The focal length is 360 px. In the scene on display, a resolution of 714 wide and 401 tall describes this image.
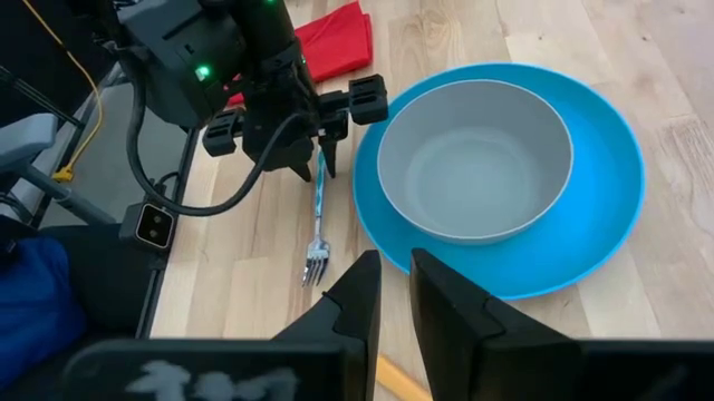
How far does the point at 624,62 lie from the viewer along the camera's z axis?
377 mm

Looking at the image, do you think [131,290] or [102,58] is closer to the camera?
[131,290]

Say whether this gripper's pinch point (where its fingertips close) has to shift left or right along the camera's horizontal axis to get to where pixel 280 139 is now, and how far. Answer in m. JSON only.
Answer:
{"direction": "left", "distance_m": 0.072}

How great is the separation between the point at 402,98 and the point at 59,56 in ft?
8.097

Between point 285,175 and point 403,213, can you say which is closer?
point 403,213

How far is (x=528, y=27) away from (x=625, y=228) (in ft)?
0.924

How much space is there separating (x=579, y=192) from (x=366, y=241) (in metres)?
0.199

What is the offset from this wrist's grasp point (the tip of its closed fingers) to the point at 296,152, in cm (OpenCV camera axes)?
(-6.1, -5.9, 18.2)

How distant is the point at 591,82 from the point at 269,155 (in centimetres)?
34.1

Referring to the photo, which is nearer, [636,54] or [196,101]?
[196,101]

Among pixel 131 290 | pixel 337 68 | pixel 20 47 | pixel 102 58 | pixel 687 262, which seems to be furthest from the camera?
pixel 102 58

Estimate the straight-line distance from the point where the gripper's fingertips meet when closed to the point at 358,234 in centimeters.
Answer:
25.8

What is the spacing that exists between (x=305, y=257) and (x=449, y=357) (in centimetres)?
30.8

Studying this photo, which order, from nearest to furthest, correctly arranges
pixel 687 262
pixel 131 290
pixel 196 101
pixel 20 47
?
pixel 196 101 < pixel 687 262 < pixel 131 290 < pixel 20 47

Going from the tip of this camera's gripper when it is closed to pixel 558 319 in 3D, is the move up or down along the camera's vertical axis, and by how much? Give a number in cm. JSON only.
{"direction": "down", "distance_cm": 7.5}

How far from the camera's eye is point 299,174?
398 millimetres

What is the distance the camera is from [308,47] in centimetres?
51.2

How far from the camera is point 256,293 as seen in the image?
365 millimetres

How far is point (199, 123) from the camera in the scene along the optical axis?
24.4cm

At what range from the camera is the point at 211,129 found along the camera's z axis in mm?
355

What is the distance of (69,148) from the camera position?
2.032 m

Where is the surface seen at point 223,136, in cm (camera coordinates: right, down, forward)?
(-12.9, -6.3, 34.2)

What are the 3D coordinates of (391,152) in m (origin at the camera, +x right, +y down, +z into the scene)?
(0.030, -0.048, 0.343)

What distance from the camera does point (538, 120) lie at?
318 mm

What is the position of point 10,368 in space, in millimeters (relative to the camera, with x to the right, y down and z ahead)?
(-610, 290, 628)

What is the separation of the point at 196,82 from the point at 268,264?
0.206 m

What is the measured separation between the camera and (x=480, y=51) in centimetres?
43.7
